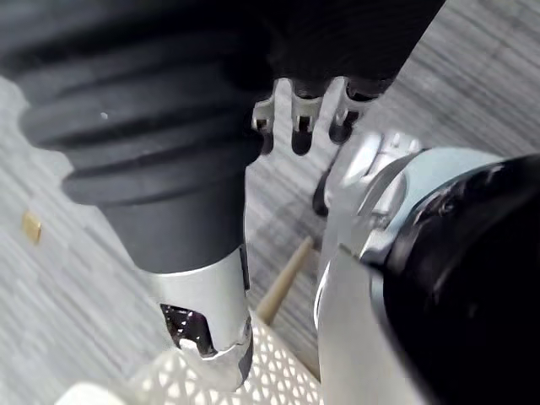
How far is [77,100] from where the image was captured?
0.157 feet

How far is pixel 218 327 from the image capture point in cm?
7.1

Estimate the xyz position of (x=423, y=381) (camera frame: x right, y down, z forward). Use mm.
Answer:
(45, 47, 71)

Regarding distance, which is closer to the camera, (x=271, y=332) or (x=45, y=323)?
(x=271, y=332)

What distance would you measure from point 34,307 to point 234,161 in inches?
55.50

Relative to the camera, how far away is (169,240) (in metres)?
0.058

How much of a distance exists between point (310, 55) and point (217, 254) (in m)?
0.068

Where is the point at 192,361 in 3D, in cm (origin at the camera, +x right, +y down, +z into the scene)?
(-2.1, 4.5, 7.6)

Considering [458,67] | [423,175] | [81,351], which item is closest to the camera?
[423,175]

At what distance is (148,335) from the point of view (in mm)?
854

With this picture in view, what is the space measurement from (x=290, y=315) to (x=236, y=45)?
27.09 inches

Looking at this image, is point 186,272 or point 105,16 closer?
point 105,16

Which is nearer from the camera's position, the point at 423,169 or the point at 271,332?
the point at 423,169

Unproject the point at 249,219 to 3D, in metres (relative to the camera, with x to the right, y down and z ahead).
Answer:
(-0.035, 0.020, 0.655)

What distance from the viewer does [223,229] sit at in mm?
62

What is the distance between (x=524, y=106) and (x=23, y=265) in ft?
5.156

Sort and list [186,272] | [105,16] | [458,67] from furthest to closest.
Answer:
[458,67] → [186,272] → [105,16]

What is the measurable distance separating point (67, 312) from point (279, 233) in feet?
2.987

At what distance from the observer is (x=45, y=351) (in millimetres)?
1083

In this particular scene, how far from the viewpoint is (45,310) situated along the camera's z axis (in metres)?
1.019

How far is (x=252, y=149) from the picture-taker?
6.3 centimetres

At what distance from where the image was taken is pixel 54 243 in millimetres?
910

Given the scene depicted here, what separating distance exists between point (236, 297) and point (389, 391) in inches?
2.06
